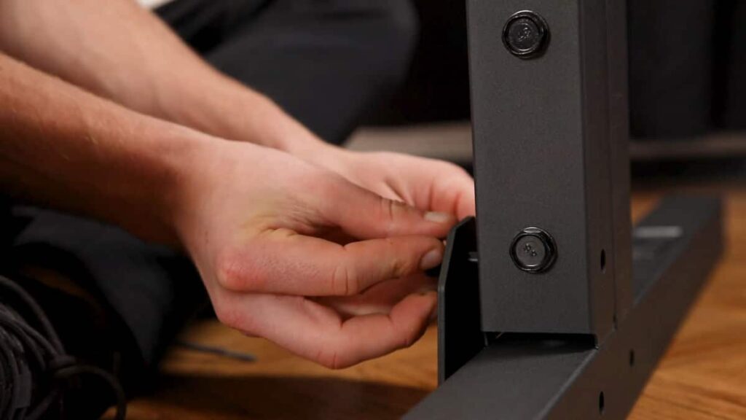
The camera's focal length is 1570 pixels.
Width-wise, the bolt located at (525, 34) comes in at 2.0 cm.
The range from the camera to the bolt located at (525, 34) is 68.1 cm.
